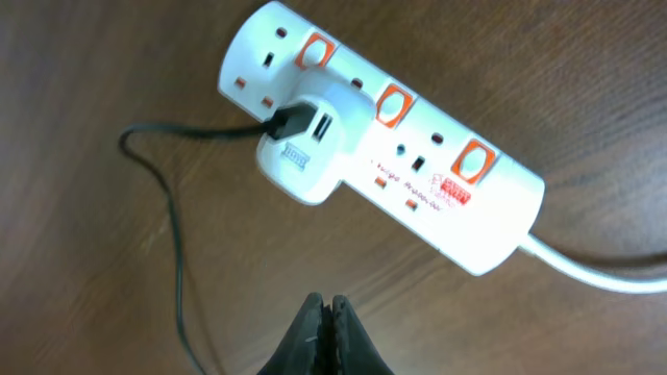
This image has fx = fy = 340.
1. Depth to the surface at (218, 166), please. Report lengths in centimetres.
Somewhere near 27.0 centimetres.
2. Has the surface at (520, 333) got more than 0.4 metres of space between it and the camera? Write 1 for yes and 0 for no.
0
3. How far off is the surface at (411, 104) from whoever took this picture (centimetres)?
18.8 centimetres from the camera.
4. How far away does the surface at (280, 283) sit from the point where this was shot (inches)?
About 11.1 inches from the camera.
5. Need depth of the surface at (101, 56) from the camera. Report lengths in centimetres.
Somewhere near 27.8 centimetres.
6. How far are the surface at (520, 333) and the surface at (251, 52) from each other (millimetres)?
Somewhere around 253 millimetres.
